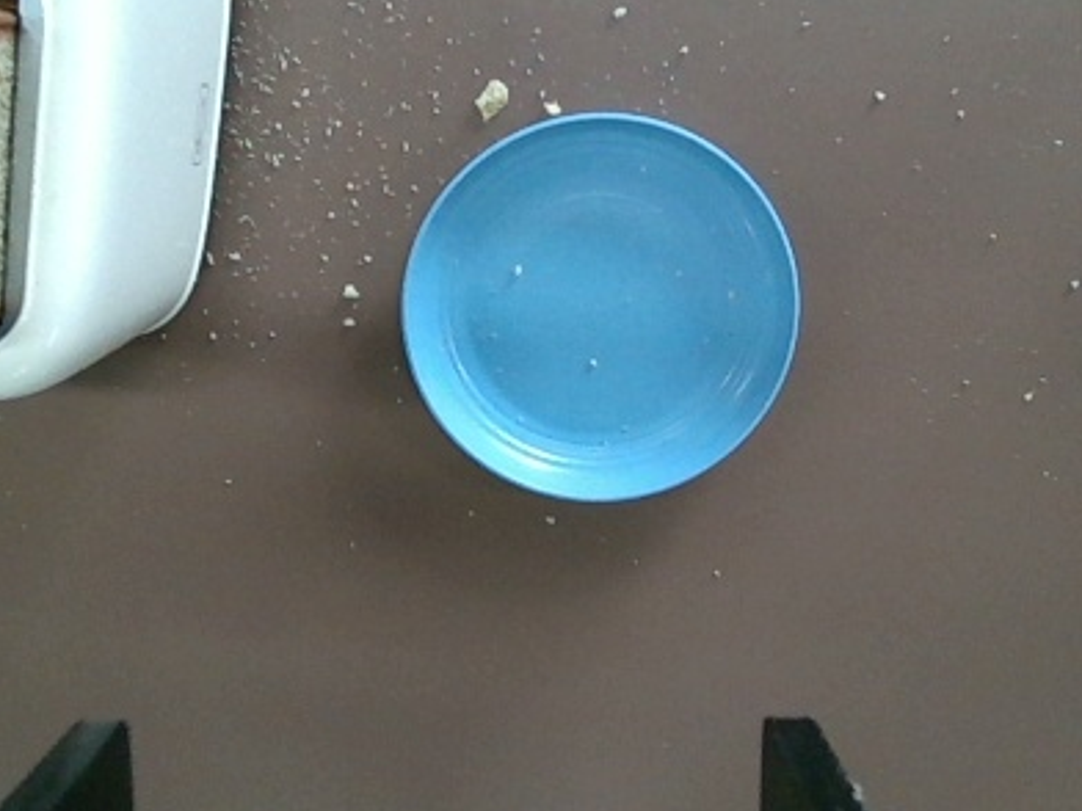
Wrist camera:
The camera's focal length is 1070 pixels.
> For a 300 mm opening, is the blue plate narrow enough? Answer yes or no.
yes
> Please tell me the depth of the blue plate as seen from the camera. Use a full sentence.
The blue plate has a depth from the camera of 546 mm.
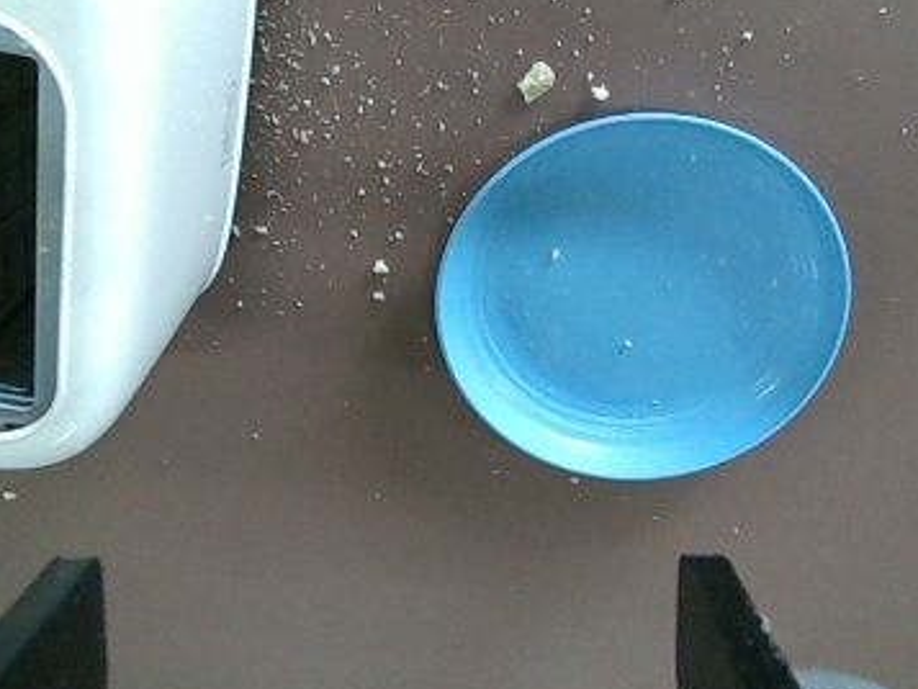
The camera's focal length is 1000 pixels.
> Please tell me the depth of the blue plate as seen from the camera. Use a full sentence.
The blue plate has a depth from the camera of 493 mm.
